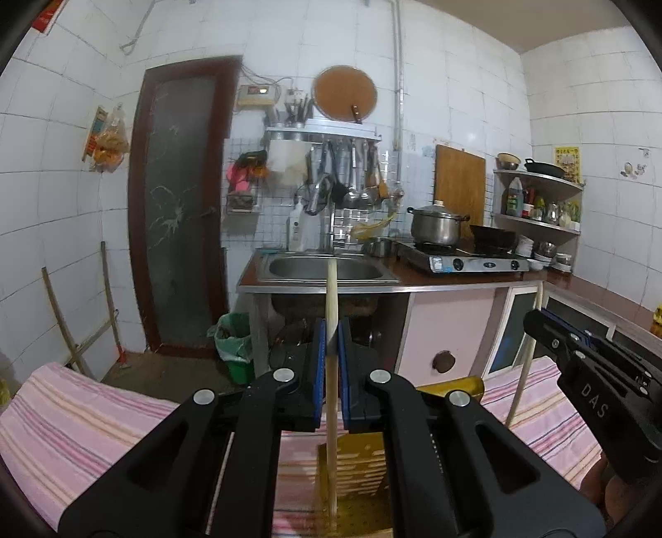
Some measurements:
is the spot at pixel (x=273, y=397) further away than 3.2 cm from cam
Return JSON. Answer: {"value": true}
Depth to the spot at pixel (x=250, y=52), please. Give it in centimeters. Return JSON. Answer: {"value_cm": 103.9}
Depth of the yellow slotted holder @ (x=360, y=464) from the viewer (centimeters)? Return JSON. Answer: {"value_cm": 15.1}
Which of the spot at pixel (x=248, y=280) and the spot at pixel (x=430, y=106) is at the front, depth-wise? Return JSON. Answer: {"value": "spot at pixel (x=248, y=280)"}
depth of the spot at pixel (x=347, y=65)
Give it in centimeters. Return JSON. Answer: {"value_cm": 115.7}
